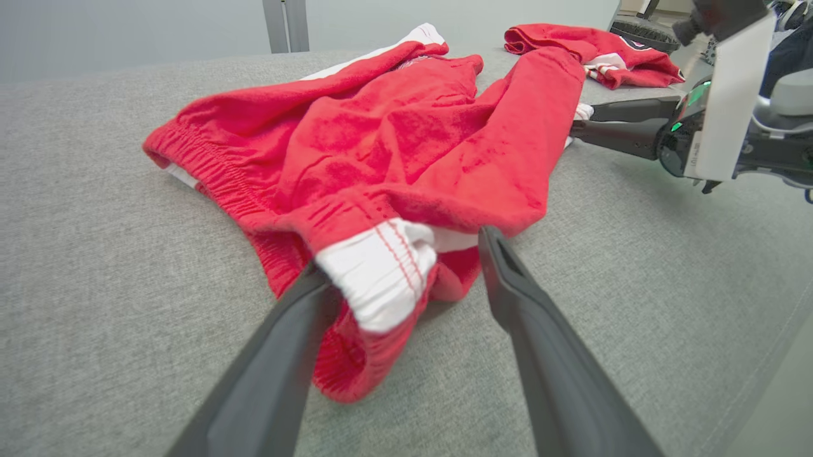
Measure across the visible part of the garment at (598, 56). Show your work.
Physical size: about 23.6 cm
Endpoints: (515, 26), (672, 83)
Size in pixels = sqrt((672 - 515)^2 + (83 - 26)^2) = 167 px
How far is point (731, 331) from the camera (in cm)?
16.9
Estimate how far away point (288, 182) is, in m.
0.146
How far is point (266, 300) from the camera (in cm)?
13.2
